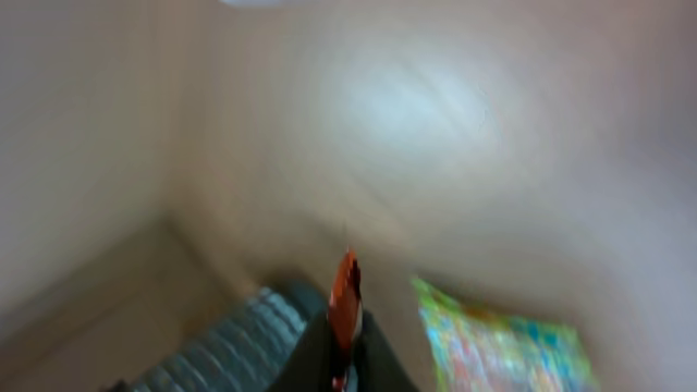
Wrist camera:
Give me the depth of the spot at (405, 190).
30.3 centimeters.
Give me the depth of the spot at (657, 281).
20.8 centimeters.
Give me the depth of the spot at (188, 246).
84.7 centimeters.
